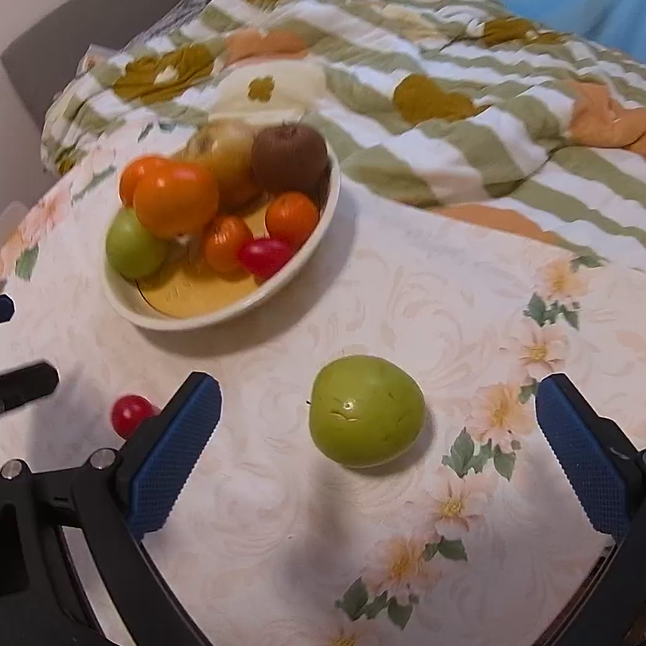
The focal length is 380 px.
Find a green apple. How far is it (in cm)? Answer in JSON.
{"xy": [366, 405], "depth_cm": 15.4}
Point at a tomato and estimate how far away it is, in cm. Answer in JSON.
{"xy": [174, 202], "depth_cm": 20.6}
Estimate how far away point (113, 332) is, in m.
0.241
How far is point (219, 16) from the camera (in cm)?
91.0
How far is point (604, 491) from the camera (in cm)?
6.2
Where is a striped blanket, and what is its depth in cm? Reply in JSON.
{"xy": [452, 105], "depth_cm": 59.5}
